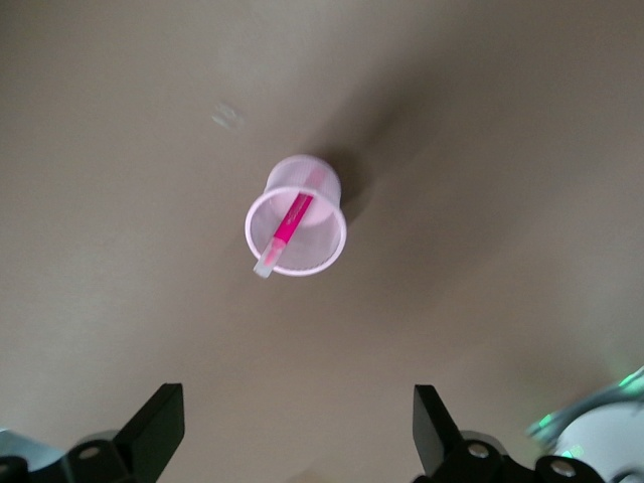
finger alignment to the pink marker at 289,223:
23 millimeters left / 65 millimeters up.
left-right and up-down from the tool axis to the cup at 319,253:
4 millimeters right / 34 millimeters up.
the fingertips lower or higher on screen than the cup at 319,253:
Lower.
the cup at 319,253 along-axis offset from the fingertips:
239 millimeters.
